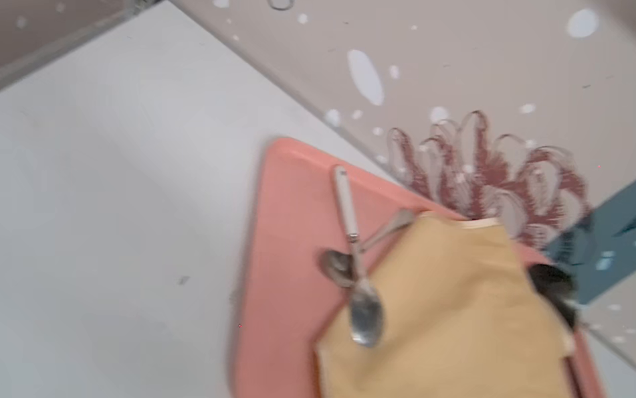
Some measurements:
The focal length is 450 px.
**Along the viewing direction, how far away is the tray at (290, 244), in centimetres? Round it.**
approximately 39 centimetres

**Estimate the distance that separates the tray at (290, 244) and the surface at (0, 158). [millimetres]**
approximately 236 millimetres

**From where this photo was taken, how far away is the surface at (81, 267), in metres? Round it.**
approximately 0.28 metres

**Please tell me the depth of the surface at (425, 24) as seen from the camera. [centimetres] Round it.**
approximately 50 centimetres

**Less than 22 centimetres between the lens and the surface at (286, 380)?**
no

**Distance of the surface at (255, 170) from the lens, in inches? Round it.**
approximately 17 inches

